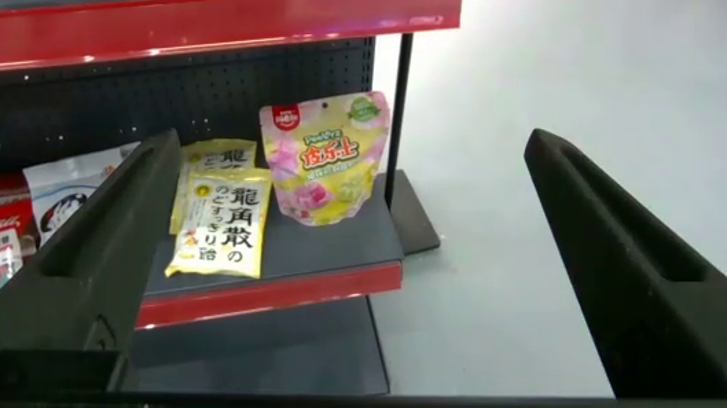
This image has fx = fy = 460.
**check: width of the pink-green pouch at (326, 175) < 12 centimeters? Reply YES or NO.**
NO.

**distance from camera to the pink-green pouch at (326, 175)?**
~25.3 inches.

